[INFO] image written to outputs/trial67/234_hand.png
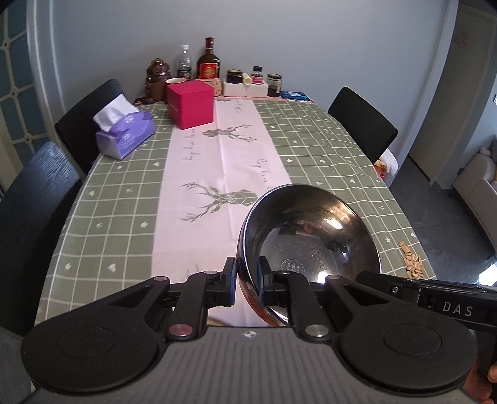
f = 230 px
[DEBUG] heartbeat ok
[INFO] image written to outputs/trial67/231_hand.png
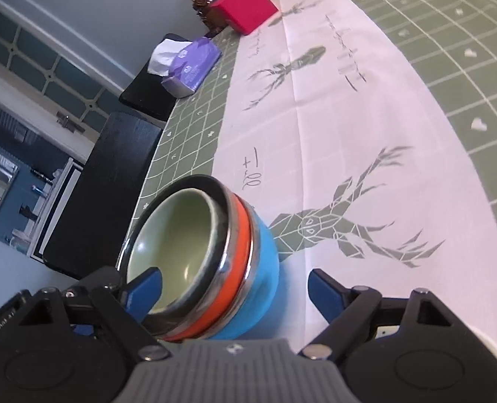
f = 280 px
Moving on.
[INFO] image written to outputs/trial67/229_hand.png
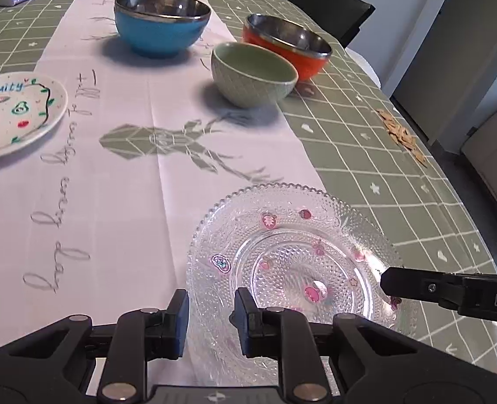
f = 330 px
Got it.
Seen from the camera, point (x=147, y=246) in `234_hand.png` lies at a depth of 37.8 cm.
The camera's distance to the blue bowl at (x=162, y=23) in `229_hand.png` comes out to 32.9 cm.
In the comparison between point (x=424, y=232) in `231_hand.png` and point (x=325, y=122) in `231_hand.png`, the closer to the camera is point (x=424, y=232) in `231_hand.png`.
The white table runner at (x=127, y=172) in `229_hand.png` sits 24.8 cm from the camera.
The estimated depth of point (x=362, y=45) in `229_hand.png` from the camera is 135.5 cm.
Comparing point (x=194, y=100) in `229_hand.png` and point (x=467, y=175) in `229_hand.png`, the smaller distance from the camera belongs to point (x=194, y=100) in `229_hand.png`.
